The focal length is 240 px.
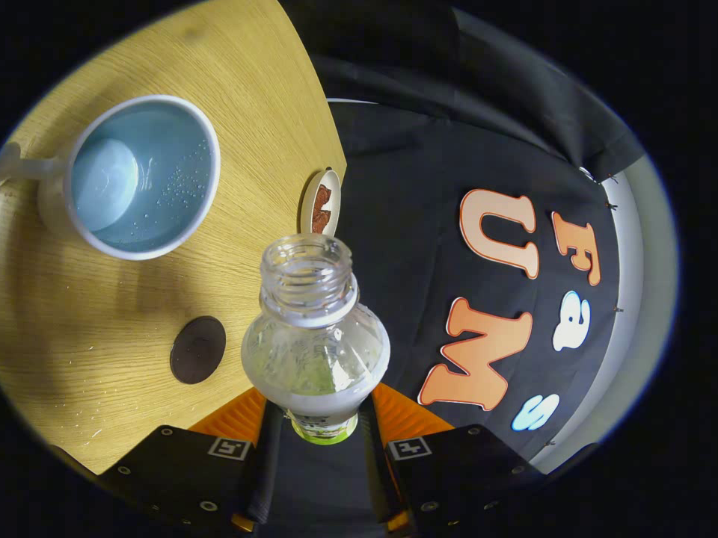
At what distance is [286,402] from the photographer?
8.2cm

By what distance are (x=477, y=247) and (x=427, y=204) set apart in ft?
0.723

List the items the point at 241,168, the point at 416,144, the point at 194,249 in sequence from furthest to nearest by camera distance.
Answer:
the point at 416,144, the point at 241,168, the point at 194,249

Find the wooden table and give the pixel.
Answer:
(62, 329)

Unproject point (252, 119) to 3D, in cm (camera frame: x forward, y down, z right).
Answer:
(27.6, -26.1, -14.7)

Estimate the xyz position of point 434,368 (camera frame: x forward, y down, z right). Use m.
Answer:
(0.612, 0.313, 0.220)

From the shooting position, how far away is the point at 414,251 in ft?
2.315

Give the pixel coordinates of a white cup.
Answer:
(137, 175)

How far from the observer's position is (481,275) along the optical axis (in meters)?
0.672

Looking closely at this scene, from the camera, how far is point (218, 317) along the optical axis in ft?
1.024

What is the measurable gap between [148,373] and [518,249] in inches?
37.24

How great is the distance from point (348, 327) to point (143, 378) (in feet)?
0.900

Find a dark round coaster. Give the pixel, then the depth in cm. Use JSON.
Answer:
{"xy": [197, 350], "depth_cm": 26.5}

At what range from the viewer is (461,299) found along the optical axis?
2.156ft

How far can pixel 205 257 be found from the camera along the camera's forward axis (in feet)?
0.881

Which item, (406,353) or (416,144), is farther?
(416,144)

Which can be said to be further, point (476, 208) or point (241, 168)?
point (476, 208)

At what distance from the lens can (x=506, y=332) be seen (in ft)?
2.036

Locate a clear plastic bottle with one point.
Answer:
(316, 336)

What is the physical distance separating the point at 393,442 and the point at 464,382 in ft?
2.213

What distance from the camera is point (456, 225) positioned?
718mm
